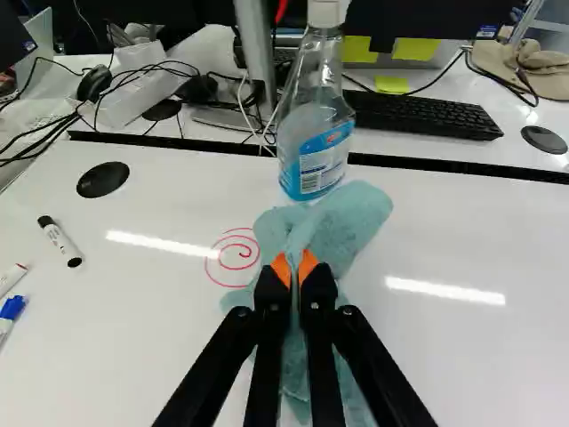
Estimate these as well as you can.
Tell me how far into the scene the point at (512, 368) sits, measured from the camera. Answer in mm. Reply in plain English.
The point at (512, 368) is at a depth of 205 mm.
Could you tell me how far apart the round black disc near (102, 180) and the point at (510, 411) really are? Answer in mm. Reply in plain English.
The round black disc near (102, 180) and the point at (510, 411) sit about 619 mm from each other.
Kindly provide the distance between the red spiral near (236, 258) and the black keyboard near (422, 114). Answer in mm. Reply in plain English.
The estimated distance from the black keyboard near (422, 114) to the red spiral near (236, 258) is 434 mm.
Could you check if the round black disc near (102, 180) is closer to the camera than 200 mm? Yes or no?
no
the point at (195, 123) or the red spiral near (236, 258) nearer to camera
Reply in plain English.
In the depth comparison of the point at (195, 123) and the red spiral near (236, 258), the closer one is the red spiral near (236, 258).
Estimate how far from the lens the black keyboard near (422, 114) is. Answer in mm. Reply in plain English.
Judging by eye, the black keyboard near (422, 114) is 407 mm from the camera.
